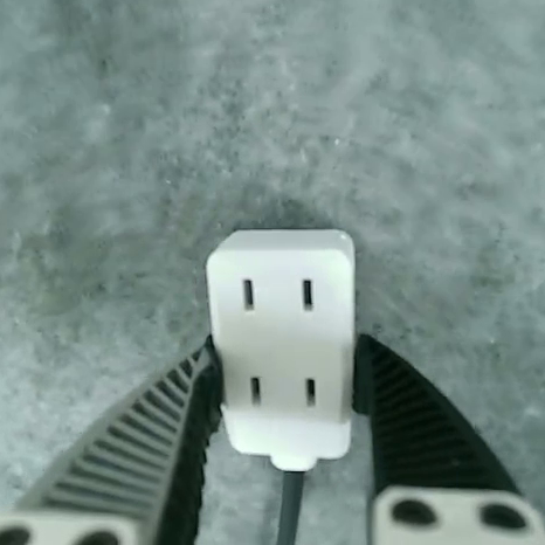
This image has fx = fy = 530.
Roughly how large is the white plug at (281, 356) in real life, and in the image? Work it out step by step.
Real size ~ 5.4 cm
Opposite edges: (280, 230), (283, 469)
Apparent size = sqrt((283 - 280)**2 + (469 - 230)**2) = 239 px
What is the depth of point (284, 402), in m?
0.113
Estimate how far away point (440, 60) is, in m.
0.107
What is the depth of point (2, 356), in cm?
14.5
